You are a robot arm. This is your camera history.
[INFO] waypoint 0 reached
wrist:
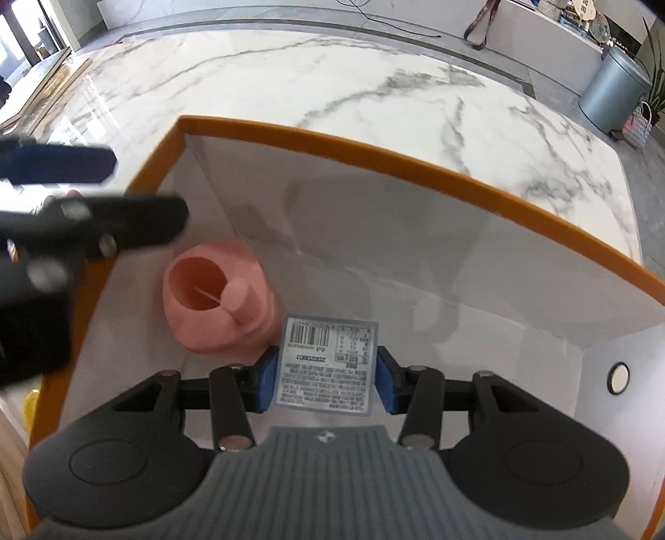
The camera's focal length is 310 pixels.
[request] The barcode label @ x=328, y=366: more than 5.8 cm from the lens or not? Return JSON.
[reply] {"estimate": true}
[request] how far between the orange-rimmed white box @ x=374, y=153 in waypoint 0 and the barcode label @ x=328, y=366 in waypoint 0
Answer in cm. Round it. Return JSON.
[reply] {"estimate_cm": 8}
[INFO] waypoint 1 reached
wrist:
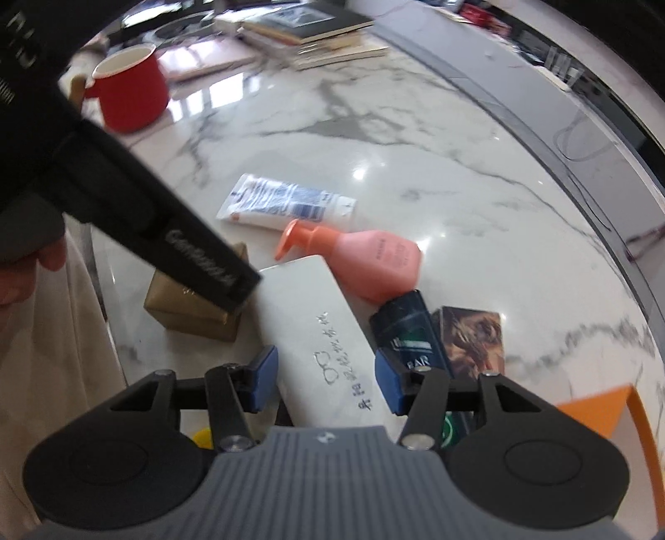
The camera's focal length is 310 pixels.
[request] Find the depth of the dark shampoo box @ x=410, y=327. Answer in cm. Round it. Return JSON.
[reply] {"estimate_cm": 20}
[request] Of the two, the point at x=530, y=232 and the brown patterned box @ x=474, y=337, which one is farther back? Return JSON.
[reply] {"estimate": "point at x=530, y=232"}
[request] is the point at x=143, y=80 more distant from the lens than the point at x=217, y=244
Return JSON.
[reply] {"estimate": true}
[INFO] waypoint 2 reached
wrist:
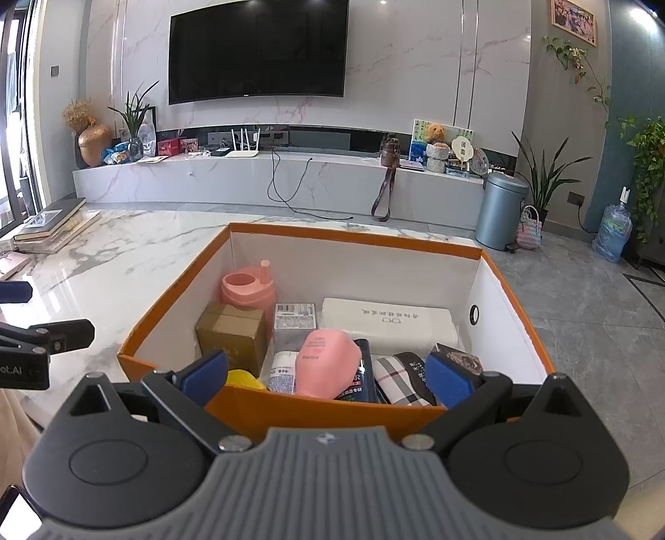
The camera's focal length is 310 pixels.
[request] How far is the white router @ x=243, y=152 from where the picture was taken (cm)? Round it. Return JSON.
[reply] {"estimate_cm": 185}
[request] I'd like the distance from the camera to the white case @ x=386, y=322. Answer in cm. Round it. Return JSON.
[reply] {"estimate_cm": 34}
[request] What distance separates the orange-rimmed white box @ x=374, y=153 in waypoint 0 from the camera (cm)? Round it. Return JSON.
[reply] {"estimate_cm": 11}
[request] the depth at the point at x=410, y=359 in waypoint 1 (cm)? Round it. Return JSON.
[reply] {"estimate_cm": 19}
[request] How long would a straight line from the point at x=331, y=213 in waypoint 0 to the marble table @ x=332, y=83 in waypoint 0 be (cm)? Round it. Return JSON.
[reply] {"estimate_cm": 23}
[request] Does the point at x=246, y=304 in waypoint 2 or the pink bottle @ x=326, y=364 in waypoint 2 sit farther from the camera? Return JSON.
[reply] {"estimate": "point at x=246, y=304 in waypoint 2"}
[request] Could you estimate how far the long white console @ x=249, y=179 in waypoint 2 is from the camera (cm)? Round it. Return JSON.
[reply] {"estimate_cm": 181}
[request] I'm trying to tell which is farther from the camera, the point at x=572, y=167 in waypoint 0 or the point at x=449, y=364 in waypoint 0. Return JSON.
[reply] {"estimate": "point at x=572, y=167 in waypoint 0"}
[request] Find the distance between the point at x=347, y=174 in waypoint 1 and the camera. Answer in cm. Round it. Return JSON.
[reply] {"estimate_cm": 31}
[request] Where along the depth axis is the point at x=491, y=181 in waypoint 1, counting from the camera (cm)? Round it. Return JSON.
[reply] {"estimate_cm": 34}
